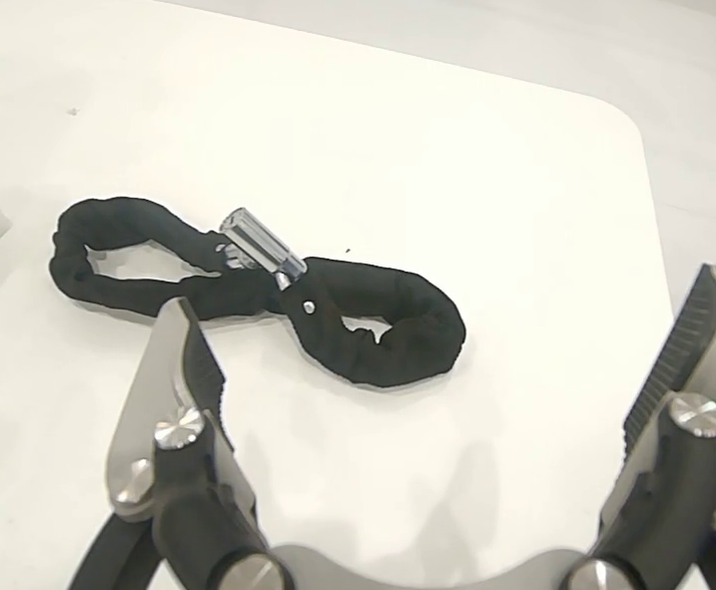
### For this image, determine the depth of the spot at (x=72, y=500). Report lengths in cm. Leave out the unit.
24.3

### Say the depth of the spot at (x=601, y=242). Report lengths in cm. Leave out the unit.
34.1

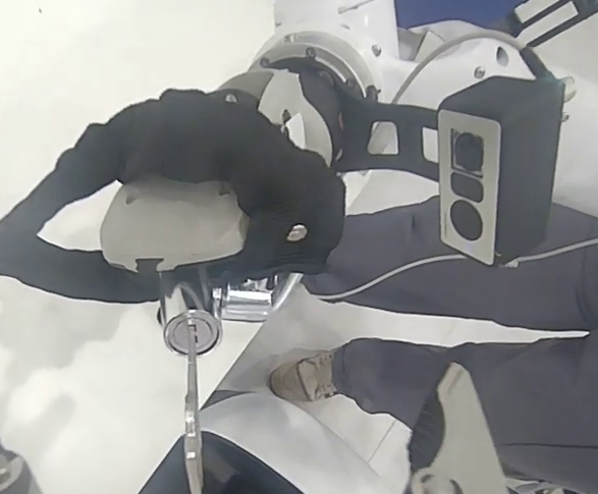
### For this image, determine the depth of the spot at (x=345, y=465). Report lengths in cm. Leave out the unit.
88.6

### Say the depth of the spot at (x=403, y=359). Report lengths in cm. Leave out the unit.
100.1

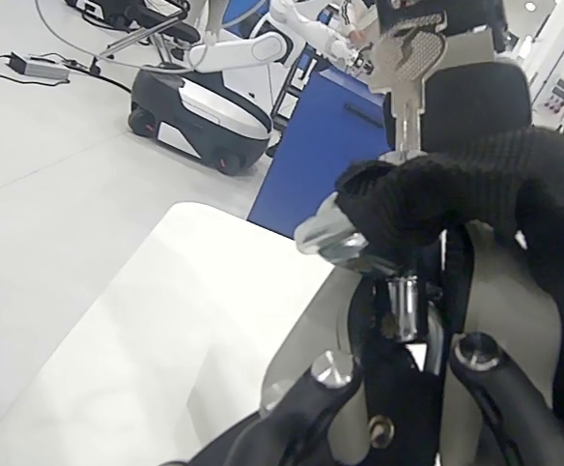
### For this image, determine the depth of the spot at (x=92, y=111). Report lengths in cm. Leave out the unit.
276.6

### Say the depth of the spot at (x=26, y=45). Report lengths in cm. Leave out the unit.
319.1

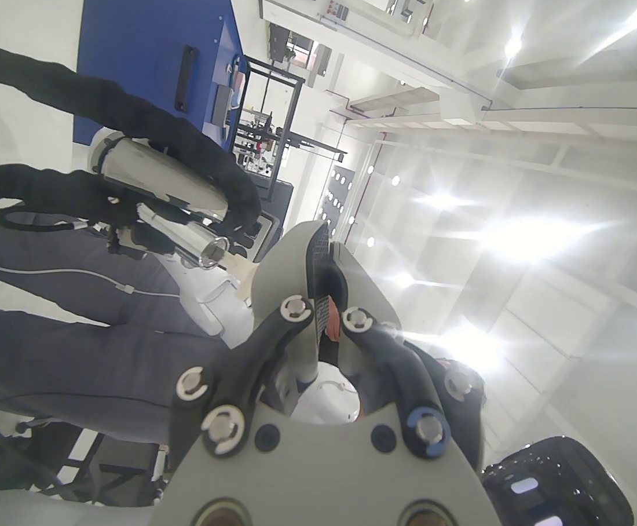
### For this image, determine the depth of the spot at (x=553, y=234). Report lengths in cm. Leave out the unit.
407.5

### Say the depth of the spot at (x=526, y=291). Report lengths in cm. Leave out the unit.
440.3

